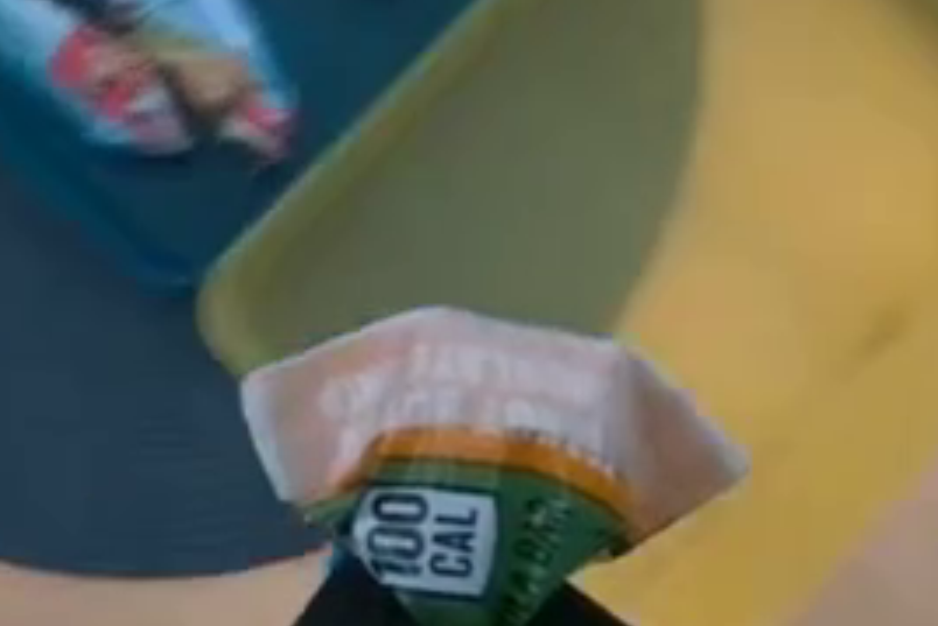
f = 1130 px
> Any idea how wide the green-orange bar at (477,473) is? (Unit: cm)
My estimate is 2.9 centimeters.
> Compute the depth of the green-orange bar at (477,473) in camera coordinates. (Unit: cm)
9.0 centimeters.
